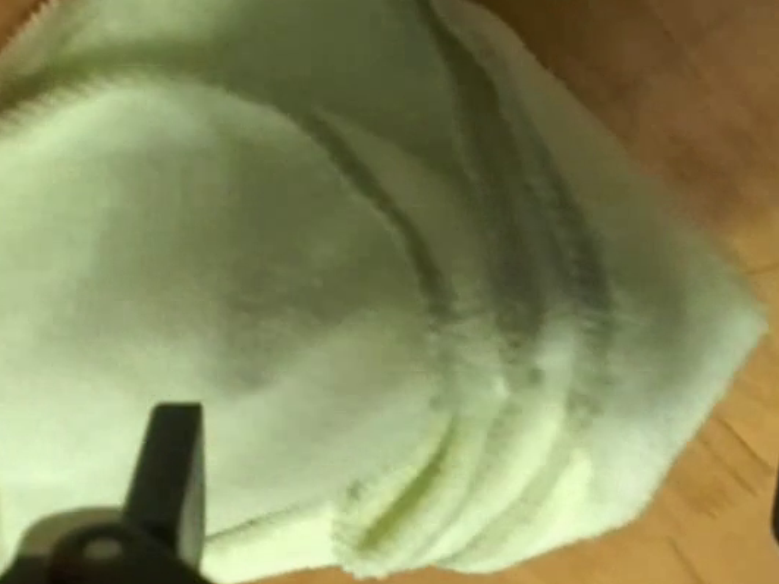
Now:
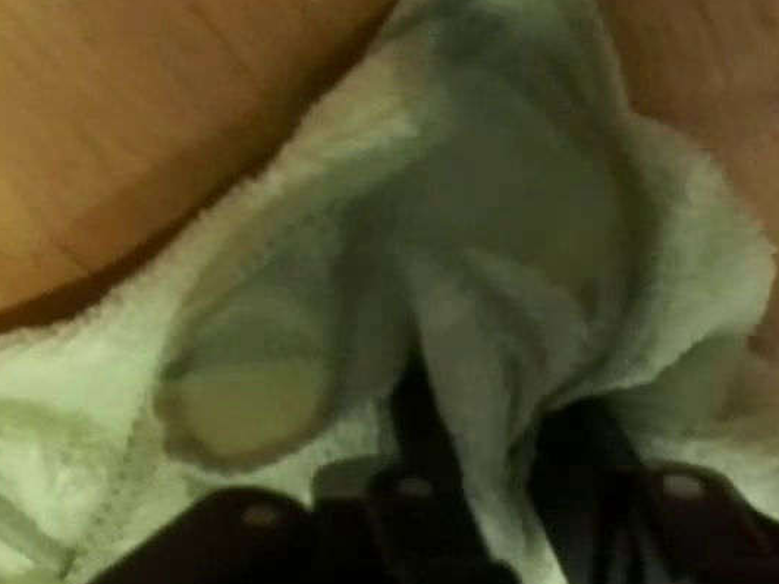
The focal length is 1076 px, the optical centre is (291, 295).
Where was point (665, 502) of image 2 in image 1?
on the gripper
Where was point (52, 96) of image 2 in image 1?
out of view
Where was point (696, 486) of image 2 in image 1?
on the gripper
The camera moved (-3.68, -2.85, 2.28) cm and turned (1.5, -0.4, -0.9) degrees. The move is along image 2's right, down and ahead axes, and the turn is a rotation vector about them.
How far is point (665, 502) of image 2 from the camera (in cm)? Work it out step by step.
Same point in image 1: it moves with the camera, so can't triangulate
Estimated depth ≈ 12.4 cm
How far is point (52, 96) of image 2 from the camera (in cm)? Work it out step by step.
Same point in image 1: out of view, so can't triangulate
Estimated depth ≈ 15.1 cm
